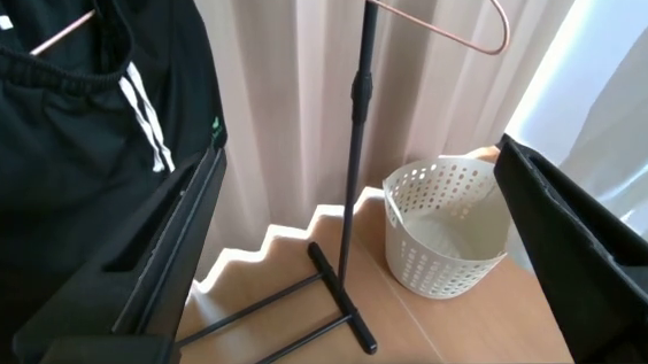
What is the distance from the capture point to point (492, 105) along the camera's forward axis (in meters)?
1.418

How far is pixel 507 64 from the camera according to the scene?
125.7 centimetres

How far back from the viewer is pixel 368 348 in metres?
1.139

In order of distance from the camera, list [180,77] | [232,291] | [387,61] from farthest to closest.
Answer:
[232,291] > [387,61] > [180,77]

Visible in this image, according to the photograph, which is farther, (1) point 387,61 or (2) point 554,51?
(2) point 554,51

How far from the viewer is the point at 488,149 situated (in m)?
1.689

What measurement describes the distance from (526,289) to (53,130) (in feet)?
4.549

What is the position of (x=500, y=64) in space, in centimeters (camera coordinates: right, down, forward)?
(59.3, -39.6, 124.0)

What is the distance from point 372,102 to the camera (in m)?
1.088

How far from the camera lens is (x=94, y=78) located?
0.368 m

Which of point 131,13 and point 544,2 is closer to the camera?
point 131,13

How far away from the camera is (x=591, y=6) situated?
116.4cm

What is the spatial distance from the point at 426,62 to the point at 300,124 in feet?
1.348

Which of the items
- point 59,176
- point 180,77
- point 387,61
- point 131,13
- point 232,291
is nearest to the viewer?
point 59,176

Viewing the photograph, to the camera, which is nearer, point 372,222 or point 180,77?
point 180,77

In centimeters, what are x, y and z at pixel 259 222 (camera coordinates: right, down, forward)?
(-21.1, 12.9, 124.0)

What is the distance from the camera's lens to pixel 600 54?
3.918 ft

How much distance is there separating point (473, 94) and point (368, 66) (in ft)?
2.858

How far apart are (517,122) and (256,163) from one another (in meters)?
1.148

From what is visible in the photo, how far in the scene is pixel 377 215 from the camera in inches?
58.74

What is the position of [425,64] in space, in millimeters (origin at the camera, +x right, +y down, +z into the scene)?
(290, -336, 1058)

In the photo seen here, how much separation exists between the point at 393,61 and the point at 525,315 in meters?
0.922
